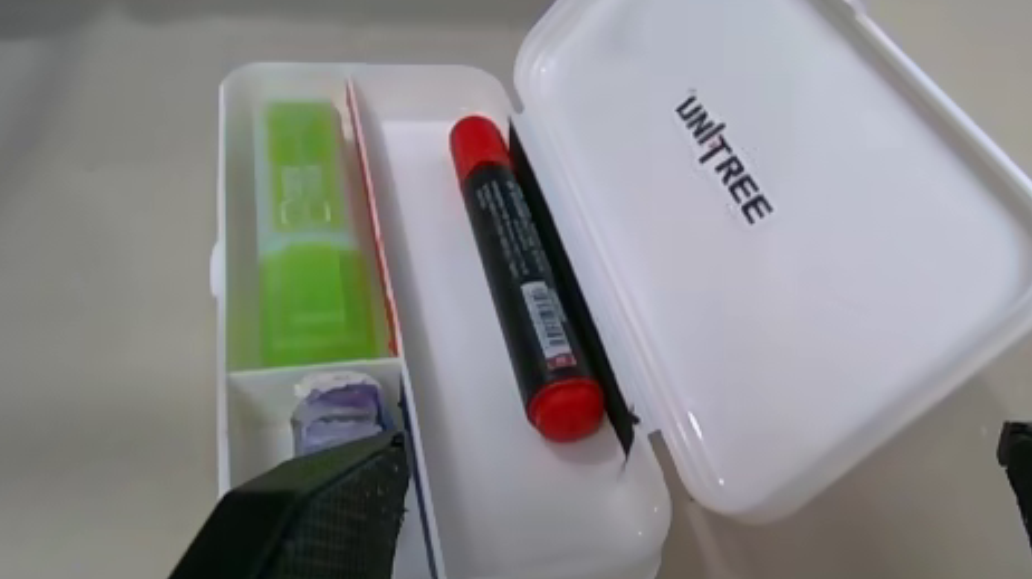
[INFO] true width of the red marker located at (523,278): 1.5 centimeters.
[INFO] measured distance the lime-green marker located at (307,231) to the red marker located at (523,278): 5.5 centimeters.
